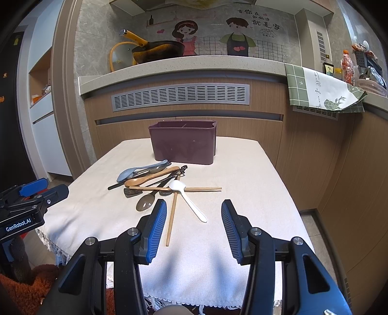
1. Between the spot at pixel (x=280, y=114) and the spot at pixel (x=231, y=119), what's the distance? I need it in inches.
8.1 in.
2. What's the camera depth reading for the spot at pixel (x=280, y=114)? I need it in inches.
19.7 in.
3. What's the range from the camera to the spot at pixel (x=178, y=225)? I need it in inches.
9.2 in.
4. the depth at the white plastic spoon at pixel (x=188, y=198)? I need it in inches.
11.4 in.
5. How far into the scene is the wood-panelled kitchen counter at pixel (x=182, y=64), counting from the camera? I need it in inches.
17.8 in.
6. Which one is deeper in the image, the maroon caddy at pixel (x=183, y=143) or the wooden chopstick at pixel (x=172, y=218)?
The maroon caddy.
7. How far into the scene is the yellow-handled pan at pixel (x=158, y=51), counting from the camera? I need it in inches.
23.1 in.
